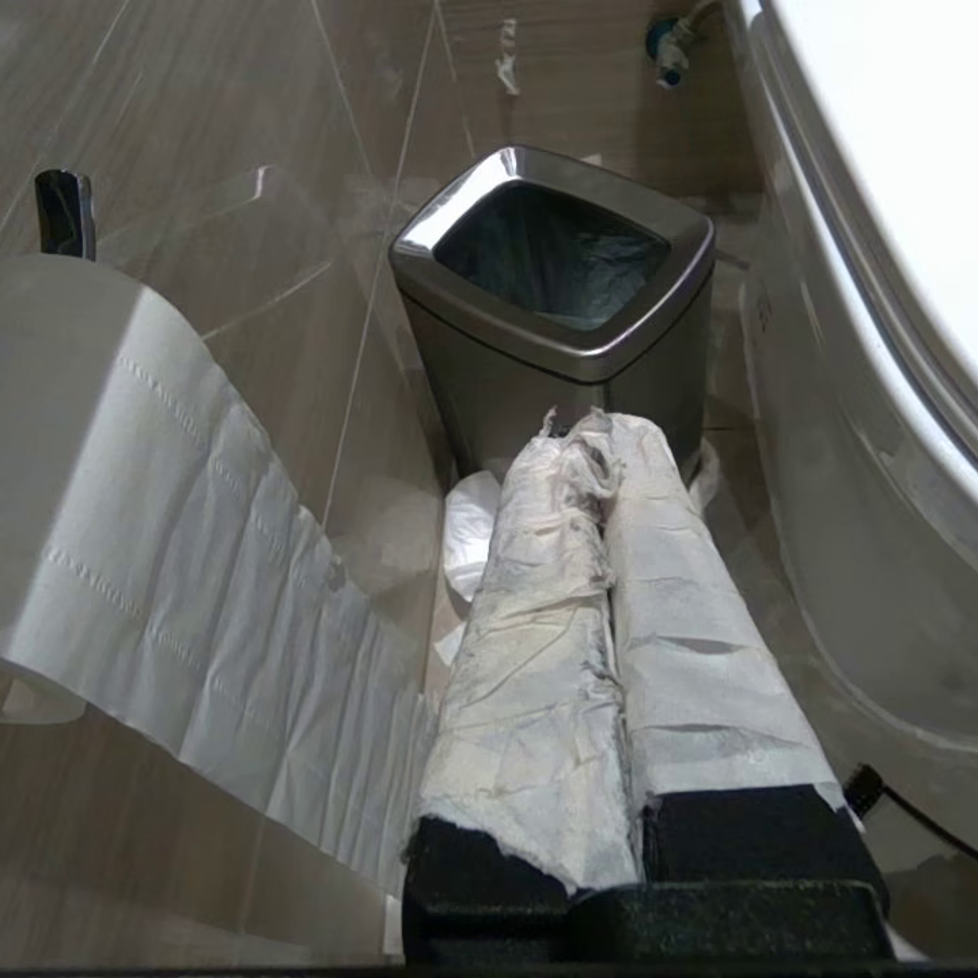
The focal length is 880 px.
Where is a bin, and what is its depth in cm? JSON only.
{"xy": [549, 260], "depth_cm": 77.5}
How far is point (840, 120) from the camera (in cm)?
46.0
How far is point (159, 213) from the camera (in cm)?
38.2
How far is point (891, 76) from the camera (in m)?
0.468
